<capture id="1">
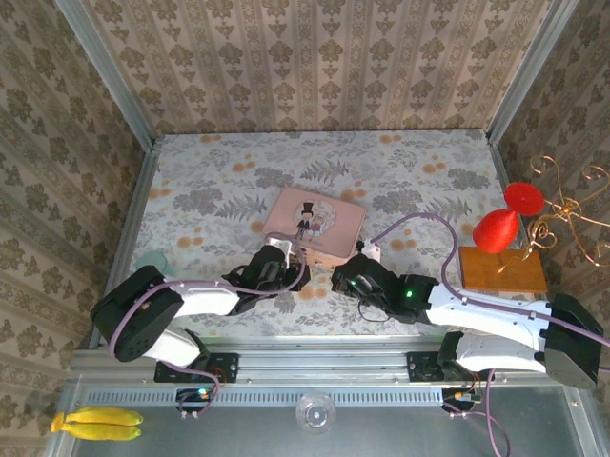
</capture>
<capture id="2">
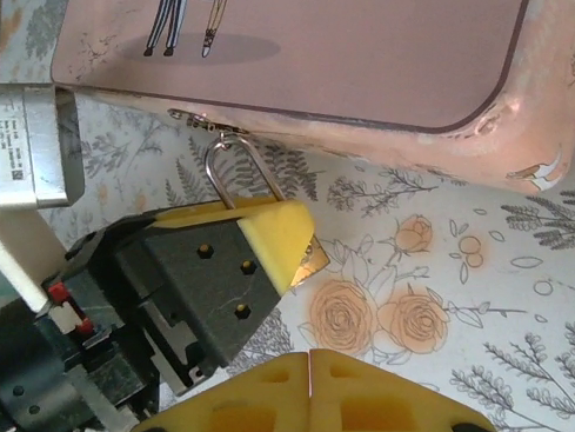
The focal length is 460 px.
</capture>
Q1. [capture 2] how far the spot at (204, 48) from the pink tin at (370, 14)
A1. ~7.0 cm.

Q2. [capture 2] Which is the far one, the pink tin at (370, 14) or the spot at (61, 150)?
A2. The spot at (61, 150).

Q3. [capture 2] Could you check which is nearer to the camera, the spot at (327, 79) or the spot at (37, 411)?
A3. The spot at (327, 79).

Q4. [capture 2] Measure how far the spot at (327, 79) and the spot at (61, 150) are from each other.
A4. ~9.1 cm.

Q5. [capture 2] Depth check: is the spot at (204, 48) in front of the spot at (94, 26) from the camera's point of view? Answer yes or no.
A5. Yes.

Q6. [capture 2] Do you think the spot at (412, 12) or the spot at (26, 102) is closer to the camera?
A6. The spot at (412, 12).

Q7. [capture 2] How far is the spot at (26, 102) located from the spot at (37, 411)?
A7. ~10.6 cm.

